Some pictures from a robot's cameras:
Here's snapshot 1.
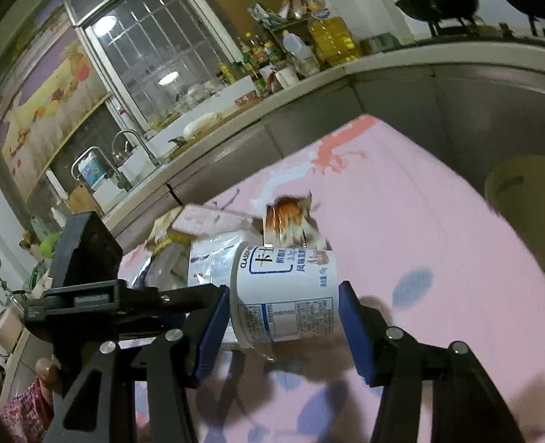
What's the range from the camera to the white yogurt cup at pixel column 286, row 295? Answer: In this image, the depth of the white yogurt cup at pixel column 286, row 295 is roughly 12.2 centimetres.
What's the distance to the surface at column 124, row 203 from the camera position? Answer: The camera sees the surface at column 124, row 203 at a depth of 71.7 centimetres.
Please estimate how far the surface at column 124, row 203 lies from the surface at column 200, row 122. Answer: The distance from the surface at column 124, row 203 to the surface at column 200, row 122 is 50.8 centimetres.
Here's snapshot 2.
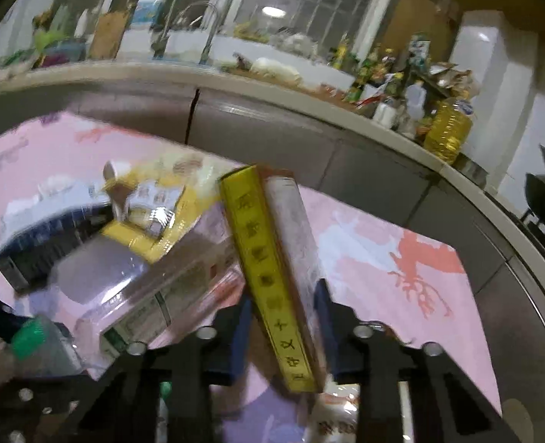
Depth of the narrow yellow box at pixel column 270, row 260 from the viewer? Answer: The narrow yellow box at pixel column 270, row 260 sits 9.4 centimetres from the camera.
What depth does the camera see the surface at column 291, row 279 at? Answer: The camera sees the surface at column 291, row 279 at a depth of 9.3 centimetres.
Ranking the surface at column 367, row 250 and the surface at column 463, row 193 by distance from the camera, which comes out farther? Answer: Of the surface at column 367, row 250 and the surface at column 463, row 193, the one with the larger depth is the surface at column 463, row 193.
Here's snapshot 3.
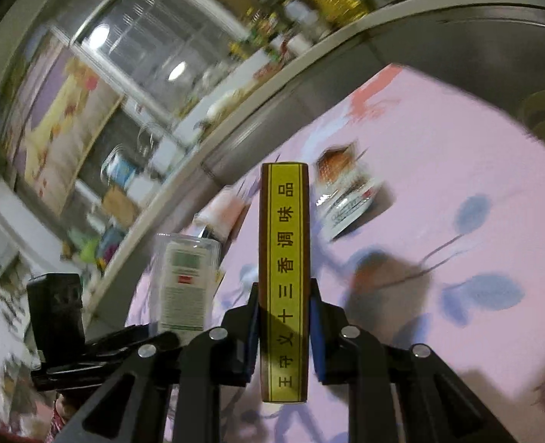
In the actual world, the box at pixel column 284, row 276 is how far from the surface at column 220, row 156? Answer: Measured in 3D, the distance from the box at pixel column 284, row 276 to the surface at column 220, row 156 is 72.5 centimetres.
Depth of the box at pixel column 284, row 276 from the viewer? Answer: Relative to the camera, the box at pixel column 284, row 276 sits at a depth of 10.7 centimetres.
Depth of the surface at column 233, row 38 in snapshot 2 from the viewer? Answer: The image puts the surface at column 233, row 38 in snapshot 2 at a depth of 79.9 centimetres.
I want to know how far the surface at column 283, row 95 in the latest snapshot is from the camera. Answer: The surface at column 283, row 95 in the latest snapshot sits 70.2 centimetres from the camera.
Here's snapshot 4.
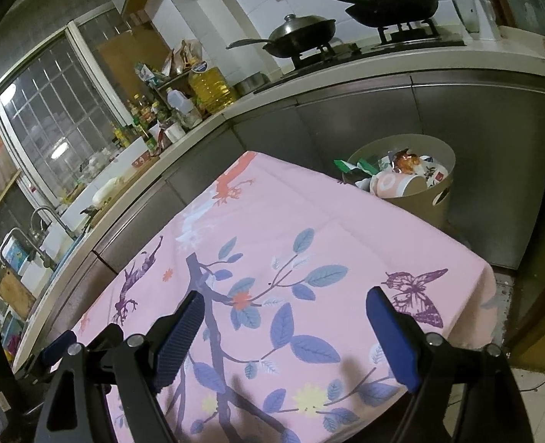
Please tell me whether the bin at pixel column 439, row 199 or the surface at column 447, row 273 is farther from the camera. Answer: Of the pair the bin at pixel column 439, row 199 and the surface at column 447, row 273, the one farther out is the bin at pixel column 439, row 199.
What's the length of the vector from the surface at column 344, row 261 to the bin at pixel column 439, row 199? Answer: The straight-line distance between the surface at column 344, row 261 and the bin at pixel column 439, row 199 is 20.5 centimetres.
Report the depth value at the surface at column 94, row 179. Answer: The surface at column 94, row 179 lies at roughly 100.8 centimetres from the camera.
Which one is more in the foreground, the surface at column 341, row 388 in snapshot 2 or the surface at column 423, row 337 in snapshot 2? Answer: Of the surface at column 341, row 388 in snapshot 2 and the surface at column 423, row 337 in snapshot 2, the shallower in depth is the surface at column 341, row 388 in snapshot 2.
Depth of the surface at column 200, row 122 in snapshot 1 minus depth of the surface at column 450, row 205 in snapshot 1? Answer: Along the optical axis, the surface at column 200, row 122 in snapshot 1 is offset behind the surface at column 450, row 205 in snapshot 1 by 80.5 centimetres.
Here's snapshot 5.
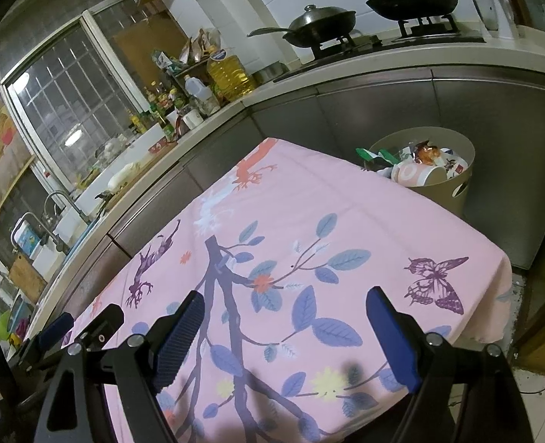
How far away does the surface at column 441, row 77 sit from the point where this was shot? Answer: From the viewpoint of this photo, the surface at column 441, row 77 is 35.7 centimetres away.
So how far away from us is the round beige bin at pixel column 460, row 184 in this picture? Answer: Measured from the camera, the round beige bin at pixel column 460, row 184 is 27.3 centimetres away.
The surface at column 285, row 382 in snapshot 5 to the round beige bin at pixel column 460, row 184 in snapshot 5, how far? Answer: The round beige bin at pixel column 460, row 184 in snapshot 5 lies at a distance from the surface at column 285, row 382 in snapshot 5 of about 36.2 centimetres.
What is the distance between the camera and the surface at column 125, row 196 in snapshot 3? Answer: The camera is separated from the surface at column 125, row 196 in snapshot 3 by 124.2 centimetres.
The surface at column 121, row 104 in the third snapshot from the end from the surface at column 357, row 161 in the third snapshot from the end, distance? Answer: The segment joining the surface at column 121, row 104 in the third snapshot from the end and the surface at column 357, row 161 in the third snapshot from the end has a length of 144.2 centimetres.
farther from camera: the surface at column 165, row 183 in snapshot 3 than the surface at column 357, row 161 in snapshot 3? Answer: yes
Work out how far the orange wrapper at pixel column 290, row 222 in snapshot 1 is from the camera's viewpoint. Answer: The orange wrapper at pixel column 290, row 222 in snapshot 1 lies at roughly 27.7 centimetres from the camera.
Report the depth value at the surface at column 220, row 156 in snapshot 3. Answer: From where the picture was taken, the surface at column 220, row 156 in snapshot 3 is about 76.4 centimetres away.
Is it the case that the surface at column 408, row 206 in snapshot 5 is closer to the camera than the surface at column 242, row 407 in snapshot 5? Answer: no
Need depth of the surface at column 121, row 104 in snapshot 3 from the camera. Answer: The distance between the lens and the surface at column 121, row 104 in snapshot 3 is 107.4 centimetres.
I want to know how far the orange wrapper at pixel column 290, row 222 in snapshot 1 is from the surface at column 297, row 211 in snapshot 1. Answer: The estimated distance from the surface at column 297, row 211 in snapshot 1 to the orange wrapper at pixel column 290, row 222 in snapshot 1 is 1.6 centimetres.
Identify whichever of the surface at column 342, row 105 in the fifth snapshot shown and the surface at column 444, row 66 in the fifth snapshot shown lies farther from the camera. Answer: Of the surface at column 342, row 105 in the fifth snapshot shown and the surface at column 444, row 66 in the fifth snapshot shown, the one sitting further away is the surface at column 342, row 105 in the fifth snapshot shown.
